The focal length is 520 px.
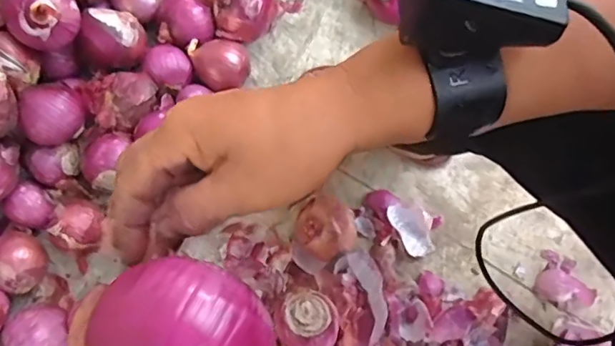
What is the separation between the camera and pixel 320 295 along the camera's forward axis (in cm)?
69.2

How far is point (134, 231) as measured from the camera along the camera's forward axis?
26.1 cm

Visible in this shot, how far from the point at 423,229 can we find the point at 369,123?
544 mm

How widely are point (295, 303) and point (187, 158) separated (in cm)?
47.2

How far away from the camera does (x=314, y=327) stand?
66.7cm

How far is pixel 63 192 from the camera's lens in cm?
74.9

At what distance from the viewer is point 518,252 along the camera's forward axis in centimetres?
75.4

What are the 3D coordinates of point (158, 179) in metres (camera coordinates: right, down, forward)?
(-0.072, 0.003, 0.250)

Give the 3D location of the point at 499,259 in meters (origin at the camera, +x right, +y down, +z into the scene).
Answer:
(0.277, 0.126, 0.752)

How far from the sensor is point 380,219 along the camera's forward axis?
2.490ft

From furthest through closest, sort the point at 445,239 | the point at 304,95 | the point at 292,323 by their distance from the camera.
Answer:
1. the point at 445,239
2. the point at 292,323
3. the point at 304,95

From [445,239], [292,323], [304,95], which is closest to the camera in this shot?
[304,95]

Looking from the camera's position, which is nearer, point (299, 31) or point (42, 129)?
point (42, 129)

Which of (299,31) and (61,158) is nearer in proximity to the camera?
(61,158)

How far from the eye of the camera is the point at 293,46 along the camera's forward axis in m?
0.81

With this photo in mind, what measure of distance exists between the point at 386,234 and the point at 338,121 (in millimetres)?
542

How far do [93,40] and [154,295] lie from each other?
0.59m

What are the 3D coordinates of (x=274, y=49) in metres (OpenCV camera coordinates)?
(-0.052, -0.193, 0.816)

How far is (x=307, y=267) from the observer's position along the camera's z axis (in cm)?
73.1

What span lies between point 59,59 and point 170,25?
0.16 metres

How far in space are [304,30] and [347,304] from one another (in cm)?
42.4

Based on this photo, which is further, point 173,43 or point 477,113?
point 173,43

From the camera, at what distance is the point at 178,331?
0.723ft
